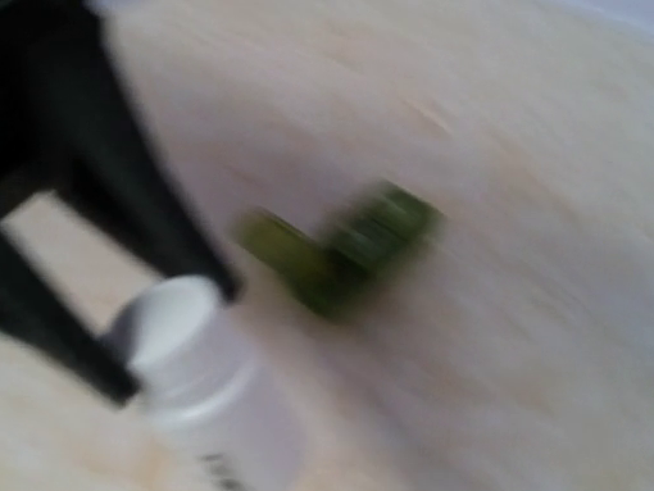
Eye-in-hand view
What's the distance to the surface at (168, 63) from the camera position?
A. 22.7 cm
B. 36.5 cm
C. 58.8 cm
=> C.
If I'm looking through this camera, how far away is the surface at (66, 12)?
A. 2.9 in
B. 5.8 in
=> B.
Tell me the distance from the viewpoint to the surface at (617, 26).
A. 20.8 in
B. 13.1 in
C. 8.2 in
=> A.
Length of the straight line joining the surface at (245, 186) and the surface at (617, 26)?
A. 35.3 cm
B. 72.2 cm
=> A.
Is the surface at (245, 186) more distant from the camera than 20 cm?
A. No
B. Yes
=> B.
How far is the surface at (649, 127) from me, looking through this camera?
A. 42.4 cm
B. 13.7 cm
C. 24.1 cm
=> A.
